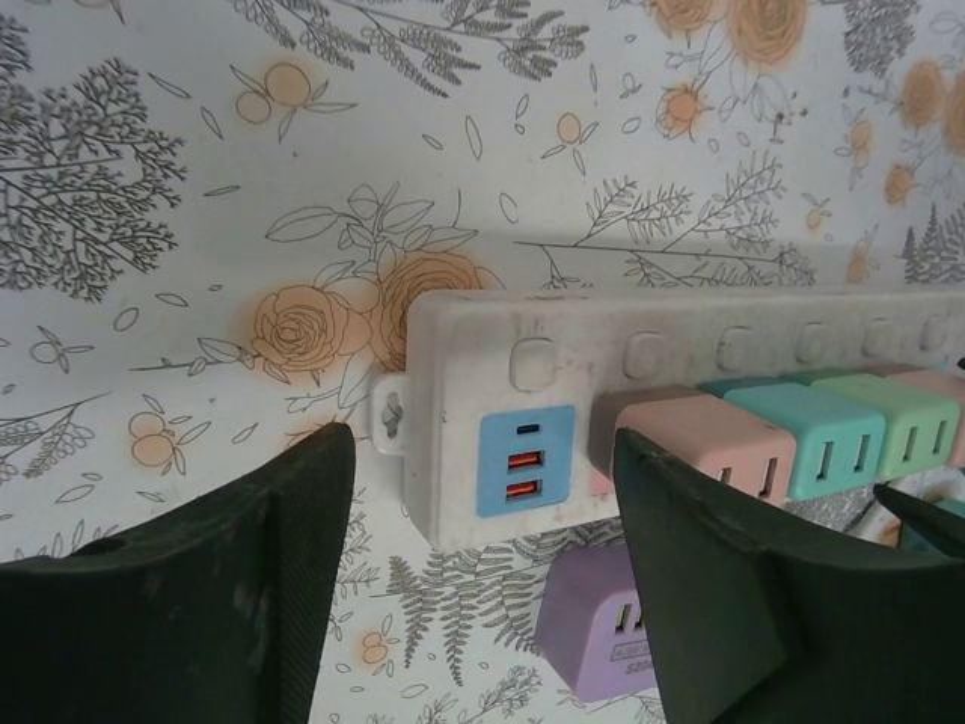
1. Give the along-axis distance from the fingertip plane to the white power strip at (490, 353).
2.9 centimeters
